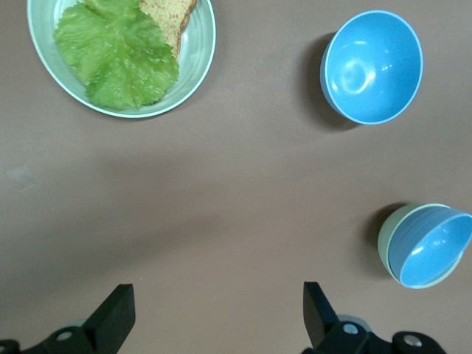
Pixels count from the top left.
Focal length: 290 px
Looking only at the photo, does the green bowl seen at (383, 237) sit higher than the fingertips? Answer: yes
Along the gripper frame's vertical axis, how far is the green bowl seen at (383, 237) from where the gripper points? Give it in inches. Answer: 1.8 inches down
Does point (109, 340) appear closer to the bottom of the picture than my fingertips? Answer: yes
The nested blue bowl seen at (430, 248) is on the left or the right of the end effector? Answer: right
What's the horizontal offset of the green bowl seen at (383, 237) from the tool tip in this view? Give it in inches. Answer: 8.9 inches to the right
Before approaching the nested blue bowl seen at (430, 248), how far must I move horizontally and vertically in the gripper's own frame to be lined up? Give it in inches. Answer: 12.5 inches to the right, 2.9 inches down
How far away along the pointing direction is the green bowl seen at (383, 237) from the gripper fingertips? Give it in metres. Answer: 0.255 metres
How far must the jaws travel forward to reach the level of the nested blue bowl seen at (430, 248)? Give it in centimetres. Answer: 28.5 centimetres
